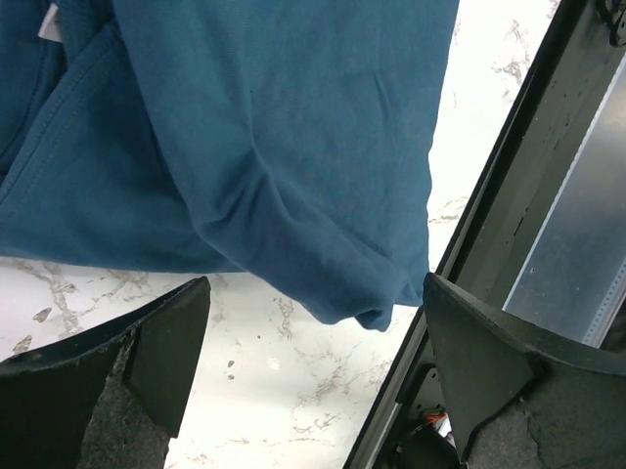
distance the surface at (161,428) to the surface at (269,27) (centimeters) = 17.3
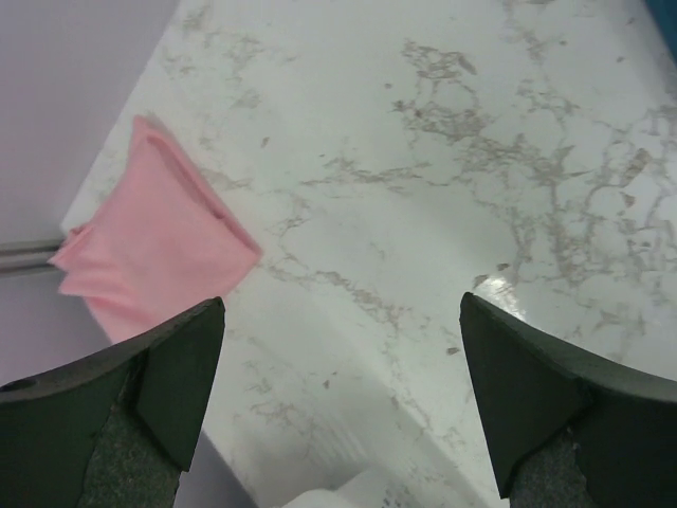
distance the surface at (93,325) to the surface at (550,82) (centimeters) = 56.4
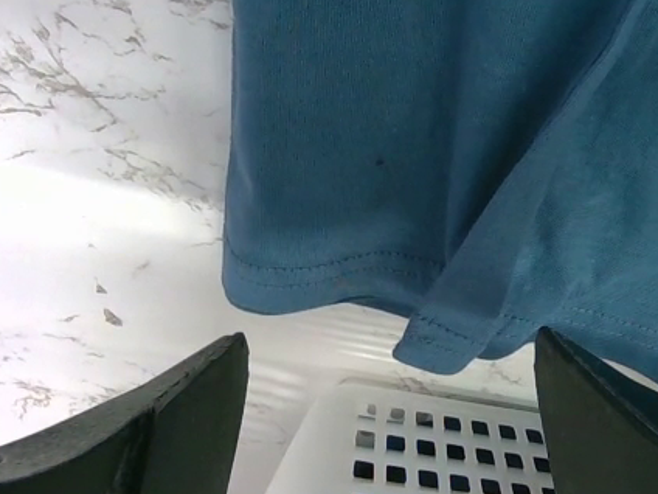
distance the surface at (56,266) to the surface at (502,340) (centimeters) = 15.3
